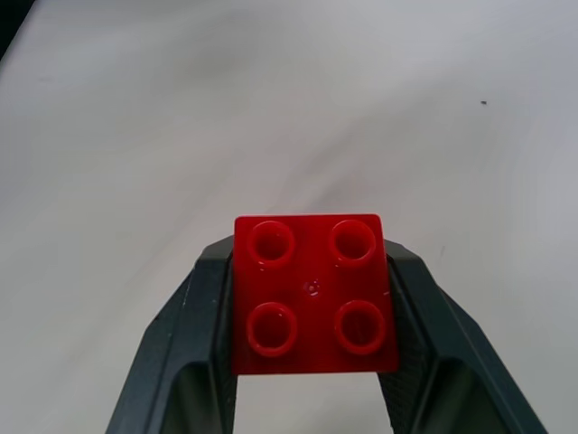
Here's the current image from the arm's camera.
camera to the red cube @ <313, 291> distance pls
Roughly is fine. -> 7 centimeters
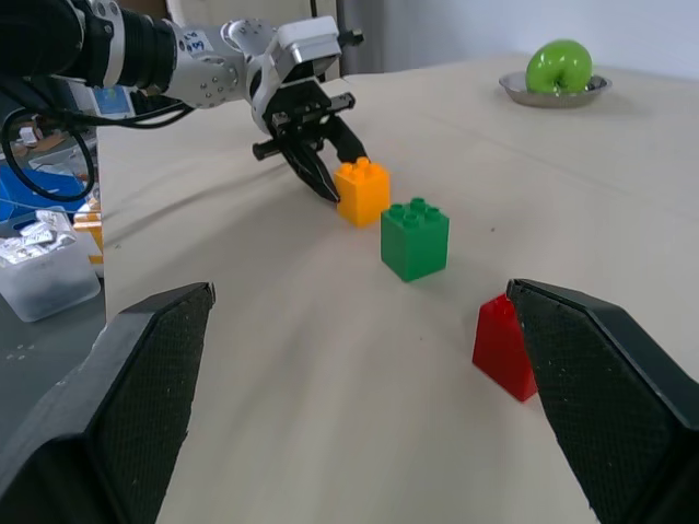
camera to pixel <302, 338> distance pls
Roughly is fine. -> 24 centimeters
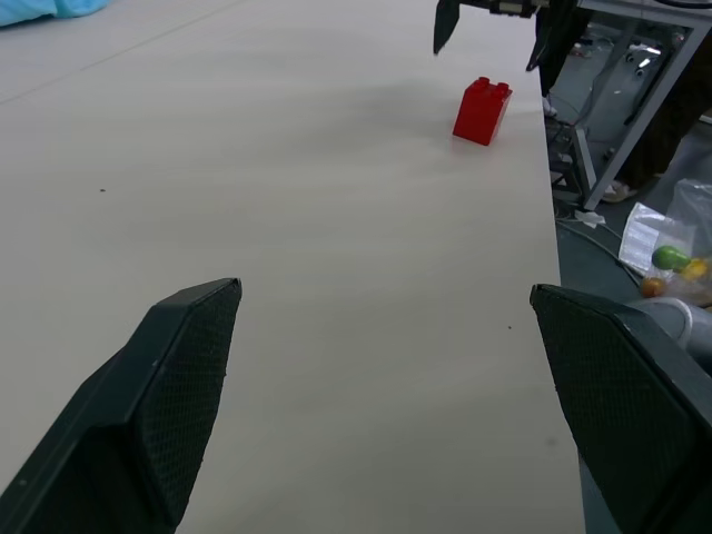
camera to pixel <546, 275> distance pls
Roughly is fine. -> 23 centimeters
